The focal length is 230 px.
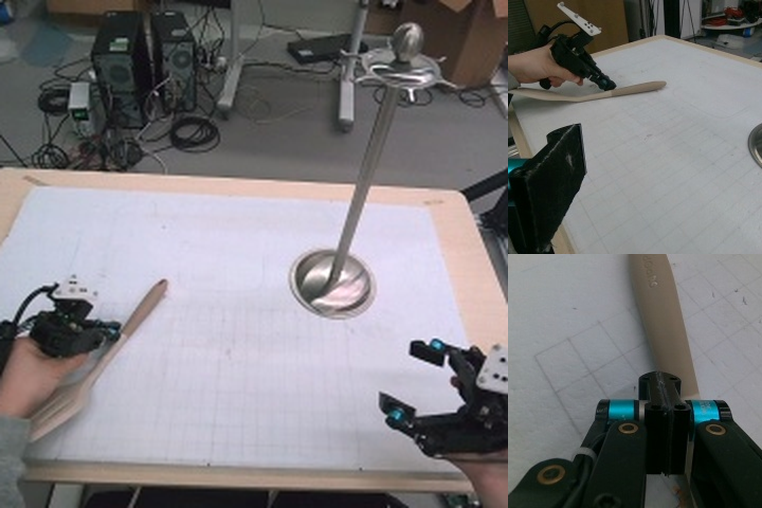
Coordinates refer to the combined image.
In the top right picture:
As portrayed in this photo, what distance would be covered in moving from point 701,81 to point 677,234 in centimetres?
35.1

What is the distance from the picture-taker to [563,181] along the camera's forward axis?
3.08 inches

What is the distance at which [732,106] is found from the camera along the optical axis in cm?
40.4

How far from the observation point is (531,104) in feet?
1.668

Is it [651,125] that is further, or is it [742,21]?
[742,21]

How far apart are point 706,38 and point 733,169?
2.942 m

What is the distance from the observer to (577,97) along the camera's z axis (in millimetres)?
485

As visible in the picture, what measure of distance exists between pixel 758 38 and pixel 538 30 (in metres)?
2.398

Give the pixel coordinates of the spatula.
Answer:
(603, 94)

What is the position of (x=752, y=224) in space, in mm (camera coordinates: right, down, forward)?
(121, 101, 227)

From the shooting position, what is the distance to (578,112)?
1.493 ft

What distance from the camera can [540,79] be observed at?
0.460 metres

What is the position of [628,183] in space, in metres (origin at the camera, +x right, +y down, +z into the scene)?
(-0.008, 0.072, 0.295)

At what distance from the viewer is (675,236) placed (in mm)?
230

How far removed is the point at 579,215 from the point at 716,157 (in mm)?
191

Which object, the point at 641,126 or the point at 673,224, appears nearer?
the point at 673,224

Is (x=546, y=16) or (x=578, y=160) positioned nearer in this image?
(x=578, y=160)

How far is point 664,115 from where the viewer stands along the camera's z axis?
1.337 feet
